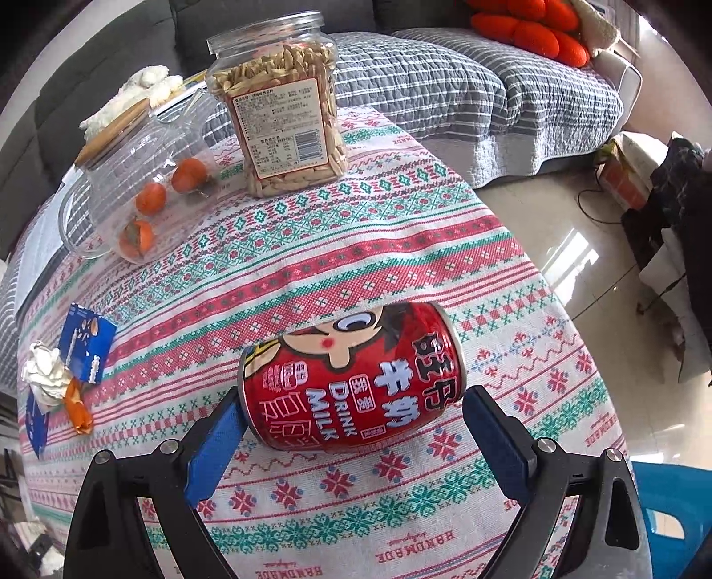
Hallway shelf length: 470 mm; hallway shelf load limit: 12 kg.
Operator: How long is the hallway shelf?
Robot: 470 mm
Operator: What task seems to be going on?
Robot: The gripper seems to be picking up or placing a drink can.
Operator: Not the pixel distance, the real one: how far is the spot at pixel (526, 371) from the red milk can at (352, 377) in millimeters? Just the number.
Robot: 111
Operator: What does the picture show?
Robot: A gripper is around a can lying on a table with a patterned cloth, with jars, small wrappers and a sofa beyond it.
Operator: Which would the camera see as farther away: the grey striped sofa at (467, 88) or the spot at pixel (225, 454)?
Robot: grey striped sofa at (467, 88)
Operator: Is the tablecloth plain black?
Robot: No, it's patterned.
